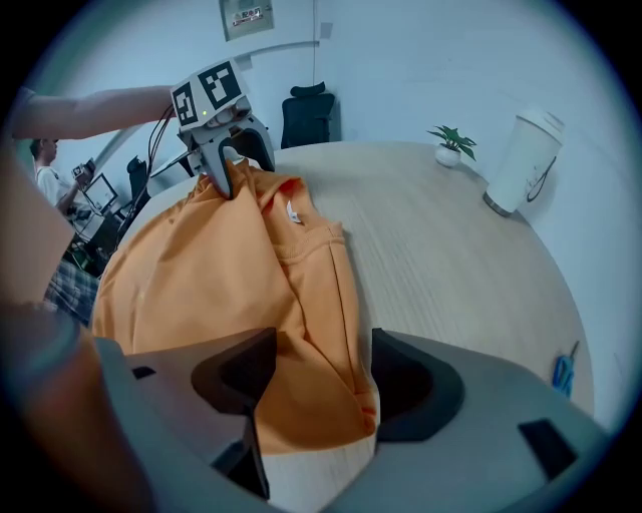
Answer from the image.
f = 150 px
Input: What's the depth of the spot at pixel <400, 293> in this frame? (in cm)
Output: 12.5 cm
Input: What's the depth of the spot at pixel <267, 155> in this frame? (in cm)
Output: 23.5 cm
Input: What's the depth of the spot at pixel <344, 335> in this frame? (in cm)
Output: 9.4 cm
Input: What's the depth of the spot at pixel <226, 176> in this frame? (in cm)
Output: 18.7 cm
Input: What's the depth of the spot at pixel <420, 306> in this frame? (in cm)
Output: 11.6 cm
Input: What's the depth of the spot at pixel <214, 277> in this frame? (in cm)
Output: 13.6 cm
